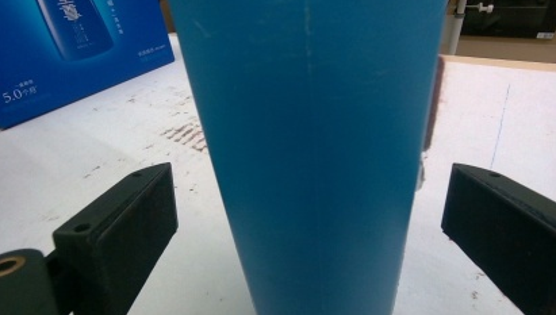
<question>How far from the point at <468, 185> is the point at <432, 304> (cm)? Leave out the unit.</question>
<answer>7.1</answer>
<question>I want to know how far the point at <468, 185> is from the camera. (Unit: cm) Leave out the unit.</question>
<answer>8.1</answer>
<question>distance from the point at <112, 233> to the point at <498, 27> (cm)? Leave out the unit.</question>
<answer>271.2</answer>
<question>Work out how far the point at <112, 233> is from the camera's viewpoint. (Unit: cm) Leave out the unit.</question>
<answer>6.1</answer>
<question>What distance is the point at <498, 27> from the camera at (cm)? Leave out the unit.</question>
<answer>204.6</answer>
